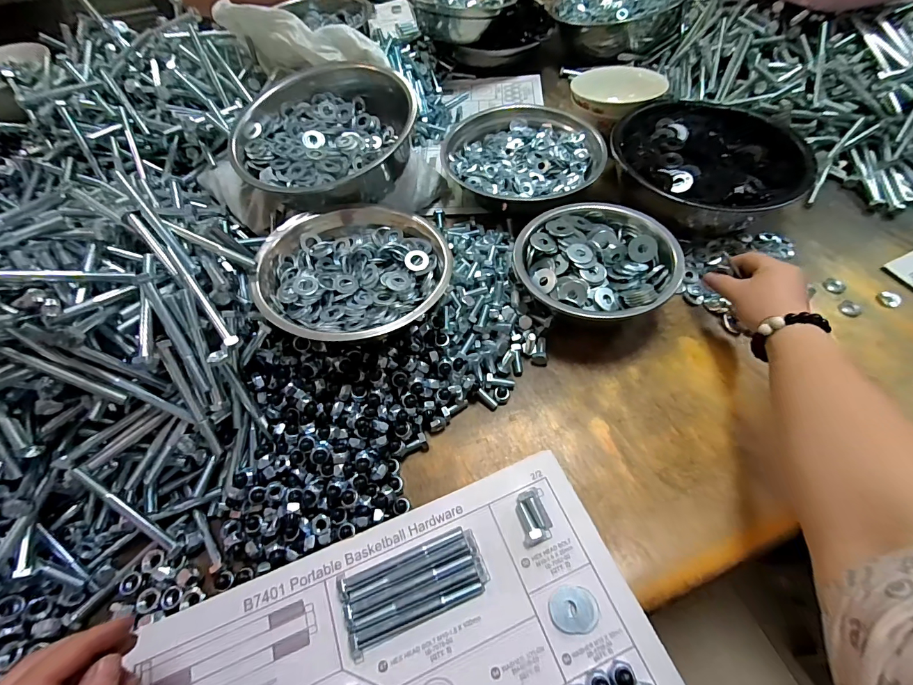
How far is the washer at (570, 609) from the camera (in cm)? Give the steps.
Edge pixels: (548, 609), (598, 609)
True size ≈ 3.8 cm
Size in pixels = 598 - 548 = 50 px
Focal length ≈ 390 px
Depth = focal length × true size / size in pixels = 390 × 3.8 / 50 = 29.6 cm
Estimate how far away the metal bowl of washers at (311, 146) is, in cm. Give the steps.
Edge pixels: (230, 136), (412, 136)
True size ≈ 22.7 cm
Size in pixels = 412 - 230 = 182 px
Depth = focal length × true size / size in pixels = 390 × 22.7 / 182 = 48.6 cm
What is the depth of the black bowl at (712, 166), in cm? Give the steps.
Edge pixels: (609, 143), (814, 184)
True size ≈ 28.4 cm
Size in pixels = √((814 - 609)² + (184 - 143)²) = 209 px
Depth = focal length × true size / size in pixels = 390 × 28.4 / 209 = 53.0 cm
